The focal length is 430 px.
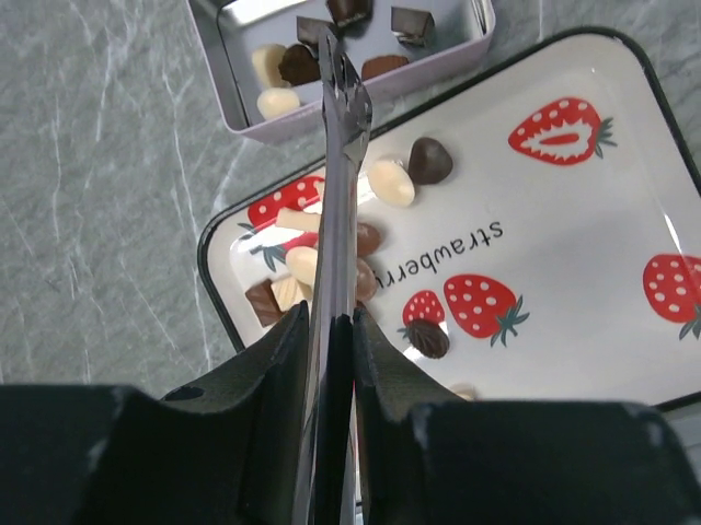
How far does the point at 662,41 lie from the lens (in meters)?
0.284

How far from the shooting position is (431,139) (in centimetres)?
30.5

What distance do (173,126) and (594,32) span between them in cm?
32.1

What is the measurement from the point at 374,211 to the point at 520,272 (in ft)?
0.388

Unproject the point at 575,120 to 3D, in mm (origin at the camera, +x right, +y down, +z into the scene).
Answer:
(157, -100, 295)

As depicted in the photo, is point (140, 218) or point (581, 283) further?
point (140, 218)

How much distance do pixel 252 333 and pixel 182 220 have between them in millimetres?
116

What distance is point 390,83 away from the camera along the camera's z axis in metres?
0.299

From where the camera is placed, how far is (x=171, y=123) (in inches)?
14.26

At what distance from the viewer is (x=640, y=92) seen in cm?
27.6

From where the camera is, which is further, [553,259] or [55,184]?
[55,184]

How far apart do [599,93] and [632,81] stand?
0.019 metres

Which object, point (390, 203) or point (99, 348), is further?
point (99, 348)

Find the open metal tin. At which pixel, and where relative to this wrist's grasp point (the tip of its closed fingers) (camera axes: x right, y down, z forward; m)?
(427, 69), offset (0.060, -0.151, 0.142)

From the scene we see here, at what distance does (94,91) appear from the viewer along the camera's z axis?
1.225 ft

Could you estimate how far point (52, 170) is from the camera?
0.392m

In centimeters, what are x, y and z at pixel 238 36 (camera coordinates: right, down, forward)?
(-8.8, -18.2, 33.9)

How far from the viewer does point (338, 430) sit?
0.110 m
